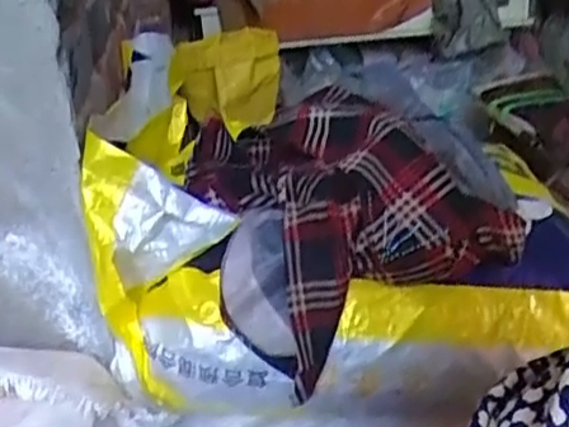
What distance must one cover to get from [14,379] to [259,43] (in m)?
1.935

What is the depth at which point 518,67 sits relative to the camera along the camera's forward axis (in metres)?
2.499

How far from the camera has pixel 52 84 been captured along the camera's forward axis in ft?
1.686

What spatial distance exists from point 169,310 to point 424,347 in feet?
0.693

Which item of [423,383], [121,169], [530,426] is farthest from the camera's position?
[423,383]

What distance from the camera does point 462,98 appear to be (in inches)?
88.44

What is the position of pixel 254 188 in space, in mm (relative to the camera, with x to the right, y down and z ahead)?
(-25, -21, 618)

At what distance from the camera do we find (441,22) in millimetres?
2358

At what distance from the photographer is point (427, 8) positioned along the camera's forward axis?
2.359m

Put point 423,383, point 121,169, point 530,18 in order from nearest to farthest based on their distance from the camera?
1. point 121,169
2. point 423,383
3. point 530,18

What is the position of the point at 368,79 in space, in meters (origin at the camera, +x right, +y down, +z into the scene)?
(0.077, -0.122, 0.671)

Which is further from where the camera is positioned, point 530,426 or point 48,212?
point 48,212

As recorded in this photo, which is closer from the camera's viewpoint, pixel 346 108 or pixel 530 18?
pixel 346 108

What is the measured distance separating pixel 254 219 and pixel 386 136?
5.01 inches

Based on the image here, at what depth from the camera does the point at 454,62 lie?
2.272 metres

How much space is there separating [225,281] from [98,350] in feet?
0.427

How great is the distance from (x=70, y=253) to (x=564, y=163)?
1.713m

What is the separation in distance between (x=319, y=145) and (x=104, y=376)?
260 millimetres

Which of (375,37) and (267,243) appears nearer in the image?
(267,243)

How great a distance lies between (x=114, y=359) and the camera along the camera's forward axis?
61.8 cm

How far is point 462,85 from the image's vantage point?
2.264 m

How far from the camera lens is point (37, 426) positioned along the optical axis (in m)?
0.508

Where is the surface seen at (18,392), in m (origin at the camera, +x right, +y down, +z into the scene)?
(-0.192, 0.129, 0.529)
